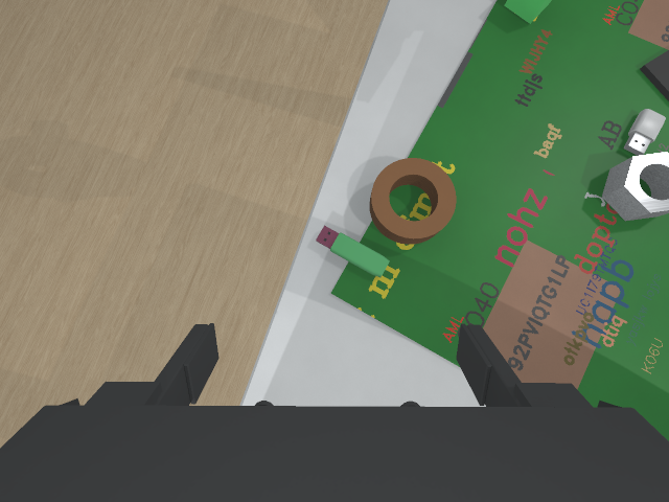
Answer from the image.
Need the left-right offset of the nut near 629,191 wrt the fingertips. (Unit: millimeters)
It's 187 millimeters right.

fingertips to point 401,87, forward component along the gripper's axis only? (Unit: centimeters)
About 17.3 centimeters, forward only.

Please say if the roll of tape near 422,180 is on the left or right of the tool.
Right, I think.

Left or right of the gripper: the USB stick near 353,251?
The USB stick near 353,251? right.

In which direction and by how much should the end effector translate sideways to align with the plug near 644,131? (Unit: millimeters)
Probably 214 millimeters right.

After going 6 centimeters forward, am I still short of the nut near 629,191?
Yes.

